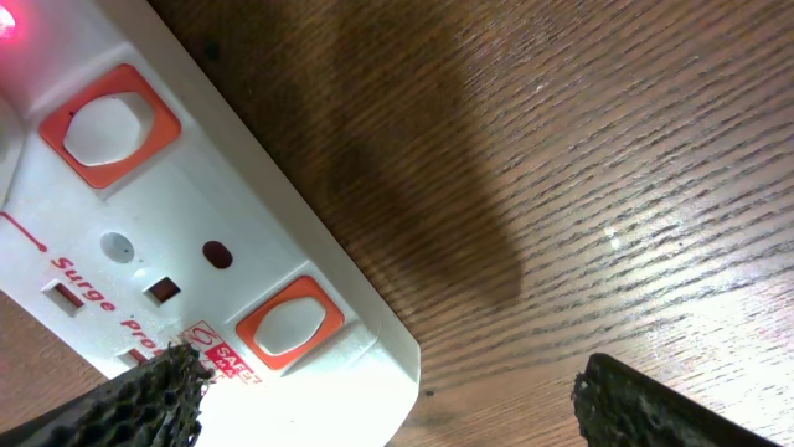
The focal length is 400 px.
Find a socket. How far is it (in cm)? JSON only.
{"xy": [187, 236], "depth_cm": 8.4}
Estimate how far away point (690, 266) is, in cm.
10.6
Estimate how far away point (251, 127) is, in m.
0.10
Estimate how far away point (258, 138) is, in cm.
9.8
